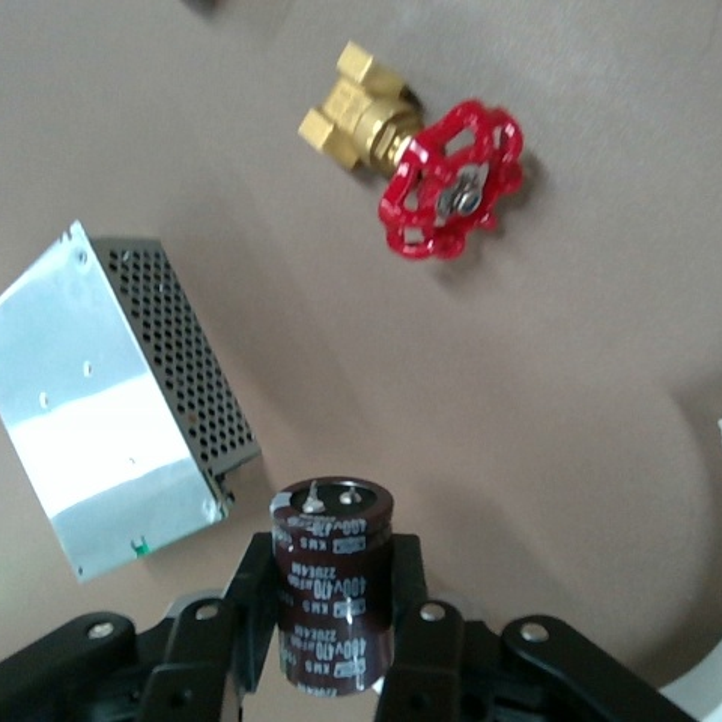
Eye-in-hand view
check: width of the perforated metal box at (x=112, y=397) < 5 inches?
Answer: yes
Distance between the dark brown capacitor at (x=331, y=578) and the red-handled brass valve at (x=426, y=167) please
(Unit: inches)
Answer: about 4.3 inches
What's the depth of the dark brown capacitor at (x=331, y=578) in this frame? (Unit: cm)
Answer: about 13.5 centimeters
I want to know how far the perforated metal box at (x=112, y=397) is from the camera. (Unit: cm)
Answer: about 23.5 centimeters
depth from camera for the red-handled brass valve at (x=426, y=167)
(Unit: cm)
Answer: about 15.8 centimeters
